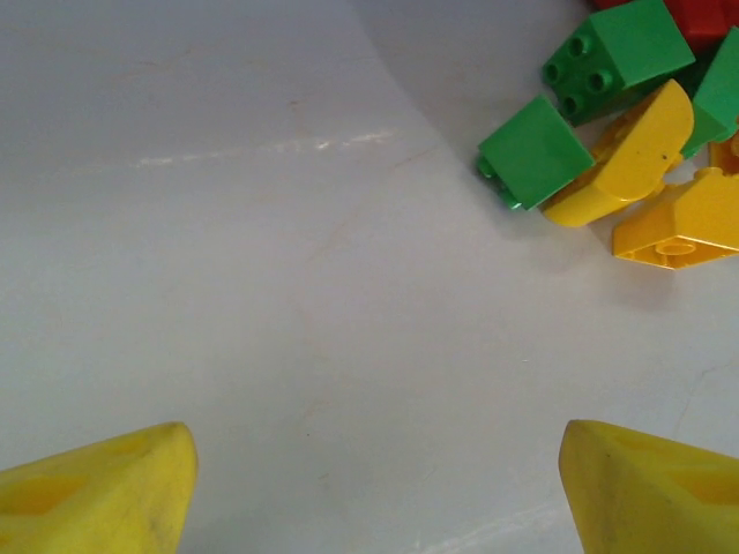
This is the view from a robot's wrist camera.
**Question:** If the wrist turned the camera away from the curved yellow lego near x=640, y=147, would it be turning right or left?
**Answer:** left

**Question:** Should a stitched panorama frame go on the right or left edge to reveal more space on the side of the gripper opposite the curved yellow lego near x=640, y=147?
**Answer:** left

**Question:** To keep clear of the green brick near x=629, y=46, which way should the gripper head, right or left, from the camera's view?
**Answer:** left

